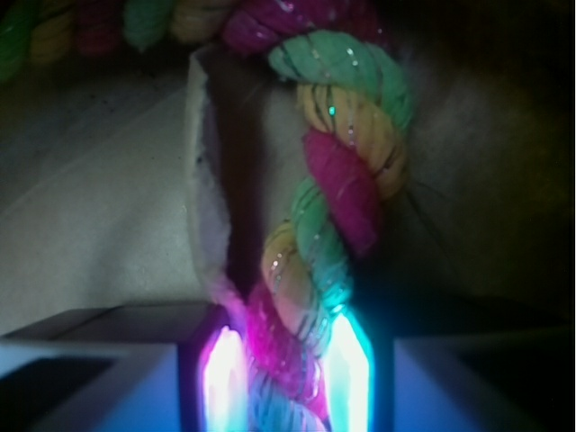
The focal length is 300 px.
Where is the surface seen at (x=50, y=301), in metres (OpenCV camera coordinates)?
(-0.050, 0.018, 0.064)

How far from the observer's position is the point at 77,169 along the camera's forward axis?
6.4 centimetres

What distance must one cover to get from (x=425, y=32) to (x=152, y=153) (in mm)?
64

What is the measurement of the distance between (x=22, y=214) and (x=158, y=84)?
43 millimetres

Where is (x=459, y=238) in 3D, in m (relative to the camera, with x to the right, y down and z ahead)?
(0.040, 0.004, 0.062)

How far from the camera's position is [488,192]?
0.06 metres

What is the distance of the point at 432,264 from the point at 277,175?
3.8cm

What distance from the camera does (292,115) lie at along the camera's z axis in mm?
62

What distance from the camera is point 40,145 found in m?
0.06

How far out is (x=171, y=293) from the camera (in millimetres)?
63

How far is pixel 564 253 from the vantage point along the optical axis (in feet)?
0.20

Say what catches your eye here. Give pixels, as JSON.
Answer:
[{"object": "multicolored rope", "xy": [337, 207]}]

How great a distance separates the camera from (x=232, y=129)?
6.2 cm

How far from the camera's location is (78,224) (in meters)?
0.06
